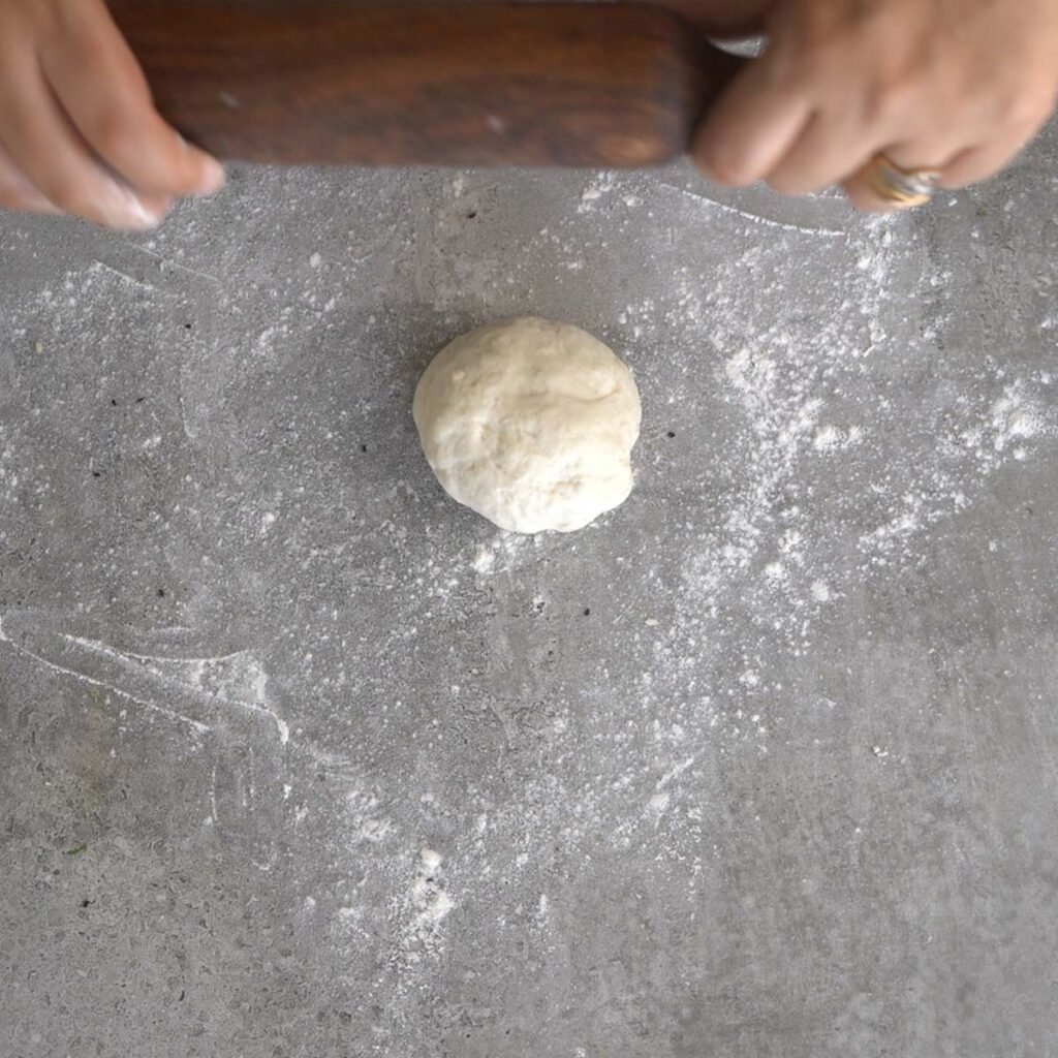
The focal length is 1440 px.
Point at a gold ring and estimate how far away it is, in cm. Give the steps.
Position in the image: (901, 182)
Opposite edges: (867, 173), (933, 191)
Apparent span = sqrt((933 - 867)^2 + (191 - 173)^2) = 68 px
Real span ≈ 1.8 cm
Depth = focal length * real span / apparent span = 1440 * 1.8 / 68 = 38.1 cm
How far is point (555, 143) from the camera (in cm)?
37.0
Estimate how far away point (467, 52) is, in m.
0.36
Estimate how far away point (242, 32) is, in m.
0.37
